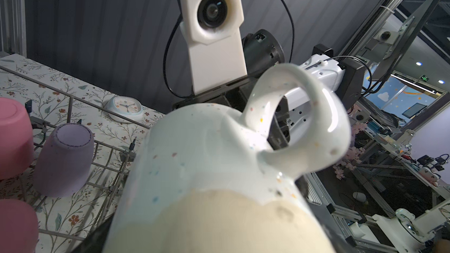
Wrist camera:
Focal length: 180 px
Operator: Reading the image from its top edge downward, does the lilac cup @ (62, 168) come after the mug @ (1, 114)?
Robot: yes
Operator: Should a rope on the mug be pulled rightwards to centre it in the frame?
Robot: yes
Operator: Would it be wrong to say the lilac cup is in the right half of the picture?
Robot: yes
